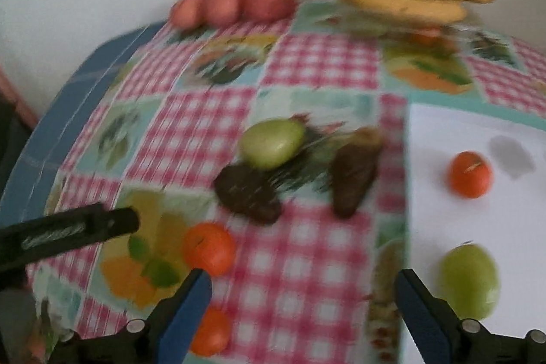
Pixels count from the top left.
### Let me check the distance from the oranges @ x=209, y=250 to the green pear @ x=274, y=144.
Roughly 3.5 inches

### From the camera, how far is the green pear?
Roughly 7.5 inches

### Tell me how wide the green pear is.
Roughly 1.9 inches

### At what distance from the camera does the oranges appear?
Roughly 6.4 inches

